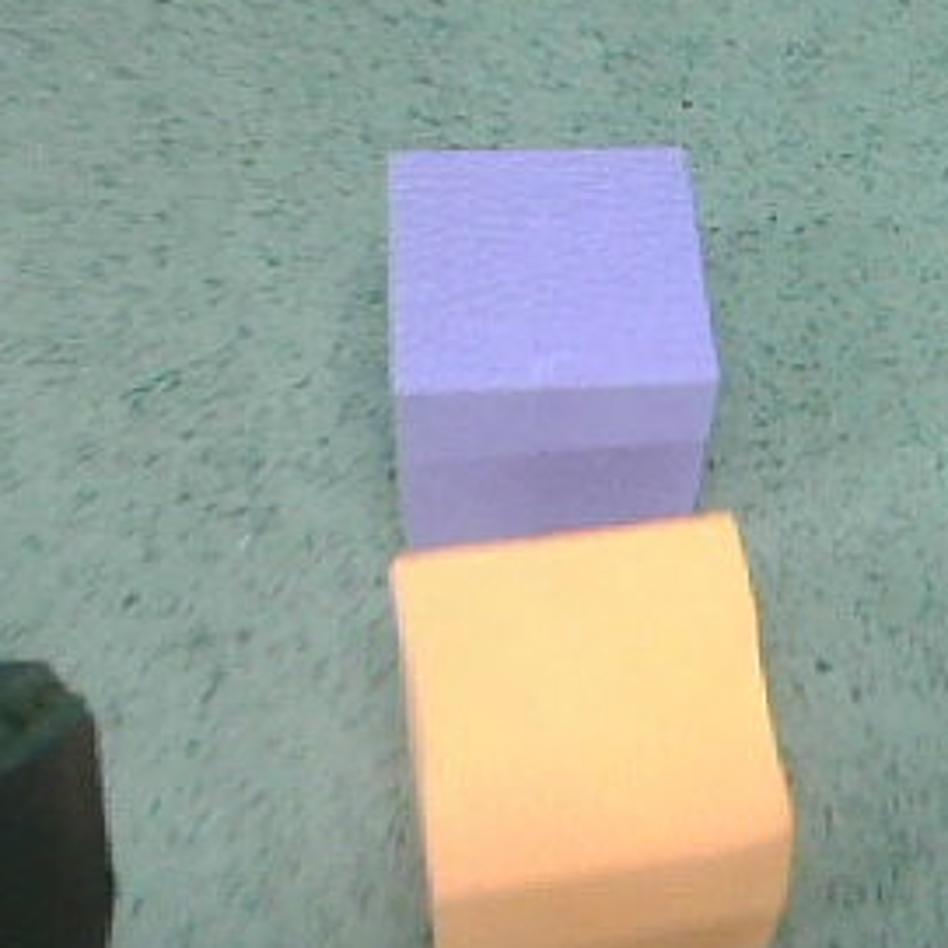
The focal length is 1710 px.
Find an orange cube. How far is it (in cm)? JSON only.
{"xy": [589, 704], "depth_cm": 27.2}
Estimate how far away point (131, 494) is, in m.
0.357
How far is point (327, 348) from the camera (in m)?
0.383
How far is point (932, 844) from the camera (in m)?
0.329
